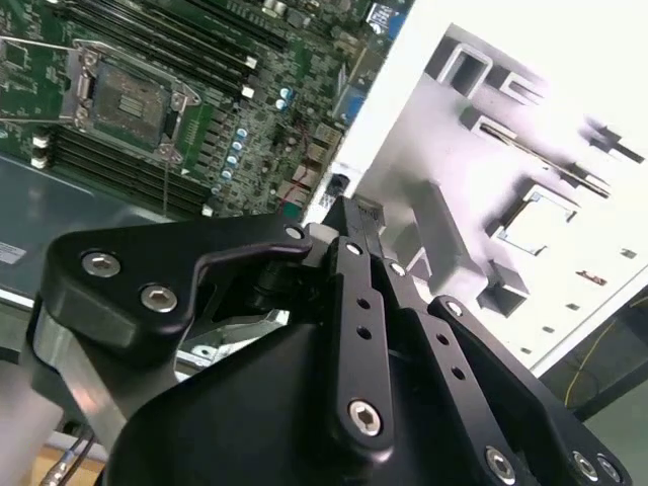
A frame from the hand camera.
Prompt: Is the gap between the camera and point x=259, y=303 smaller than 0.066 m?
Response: No

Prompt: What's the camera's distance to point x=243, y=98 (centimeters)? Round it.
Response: About 32 cm.

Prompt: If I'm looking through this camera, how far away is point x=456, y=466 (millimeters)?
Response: It's about 67 mm away.

